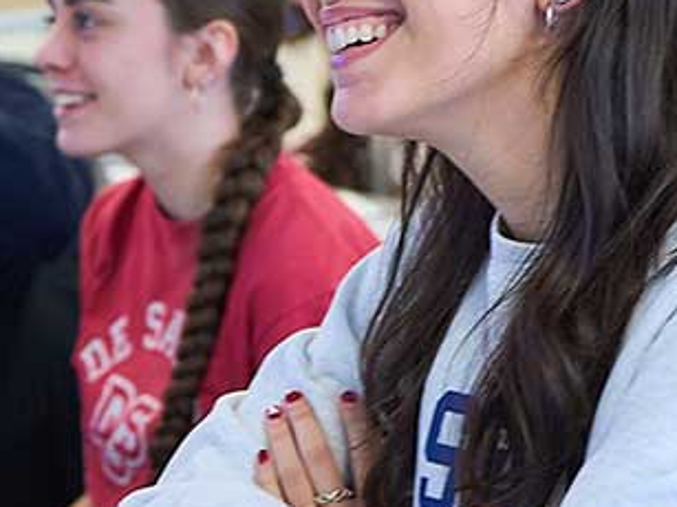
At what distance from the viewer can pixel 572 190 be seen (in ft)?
4.29

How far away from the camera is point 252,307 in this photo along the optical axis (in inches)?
80.3

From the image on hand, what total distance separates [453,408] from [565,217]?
145 mm

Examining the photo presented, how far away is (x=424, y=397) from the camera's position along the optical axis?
1393 millimetres

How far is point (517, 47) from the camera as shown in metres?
1.32

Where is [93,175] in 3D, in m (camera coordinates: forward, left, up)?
(3.30, 0.37, 0.12)

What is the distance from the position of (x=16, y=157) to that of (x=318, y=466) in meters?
1.35

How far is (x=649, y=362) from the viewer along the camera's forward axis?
3.84ft

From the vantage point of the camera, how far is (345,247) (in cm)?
203

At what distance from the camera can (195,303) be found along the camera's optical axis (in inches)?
81.0

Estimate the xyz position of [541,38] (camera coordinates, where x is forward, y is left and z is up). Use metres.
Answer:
(1.32, -0.12, 0.13)

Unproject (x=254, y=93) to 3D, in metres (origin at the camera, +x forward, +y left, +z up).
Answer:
(2.24, 0.09, 0.16)

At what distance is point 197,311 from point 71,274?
0.70m

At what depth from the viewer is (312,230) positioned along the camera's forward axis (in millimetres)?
2053

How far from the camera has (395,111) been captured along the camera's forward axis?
131 centimetres

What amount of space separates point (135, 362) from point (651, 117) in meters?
0.99

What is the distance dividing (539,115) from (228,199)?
805 mm
